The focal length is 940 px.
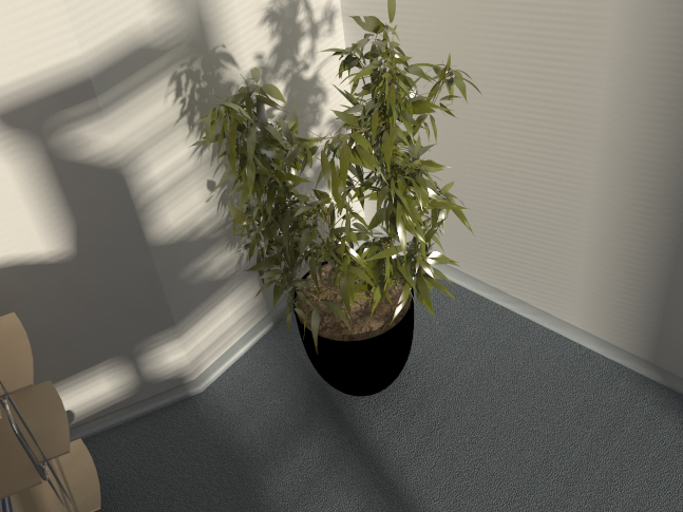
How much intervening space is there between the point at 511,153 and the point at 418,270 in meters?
0.44

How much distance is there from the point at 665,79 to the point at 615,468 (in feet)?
3.37

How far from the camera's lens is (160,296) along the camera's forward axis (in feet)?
8.23

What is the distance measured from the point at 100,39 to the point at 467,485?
141cm

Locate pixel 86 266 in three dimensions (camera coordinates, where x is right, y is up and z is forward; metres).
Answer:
(-0.63, -0.03, 2.35)

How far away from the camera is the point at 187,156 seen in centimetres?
237

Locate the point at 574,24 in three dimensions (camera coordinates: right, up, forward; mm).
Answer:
(531, 526, 2116)

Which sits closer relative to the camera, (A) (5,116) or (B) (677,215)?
(A) (5,116)

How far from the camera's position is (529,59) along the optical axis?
226cm

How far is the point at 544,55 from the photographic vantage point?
2228mm

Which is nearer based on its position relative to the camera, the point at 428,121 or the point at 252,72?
the point at 252,72

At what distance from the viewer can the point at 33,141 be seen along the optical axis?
2.09 metres

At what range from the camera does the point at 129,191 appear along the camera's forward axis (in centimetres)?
226

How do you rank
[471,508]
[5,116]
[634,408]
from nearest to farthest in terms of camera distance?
[5,116], [471,508], [634,408]

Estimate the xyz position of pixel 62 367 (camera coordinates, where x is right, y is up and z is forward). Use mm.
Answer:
(-735, -297, 2527)

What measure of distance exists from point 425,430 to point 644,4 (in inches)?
49.4

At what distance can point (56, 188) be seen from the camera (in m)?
2.18

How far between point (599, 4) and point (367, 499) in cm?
135

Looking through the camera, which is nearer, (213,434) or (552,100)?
(552,100)

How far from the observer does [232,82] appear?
2.39m

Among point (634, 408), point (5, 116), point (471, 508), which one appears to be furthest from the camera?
point (634, 408)

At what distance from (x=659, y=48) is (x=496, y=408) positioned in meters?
1.10

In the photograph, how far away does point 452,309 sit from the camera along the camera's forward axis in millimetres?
2889
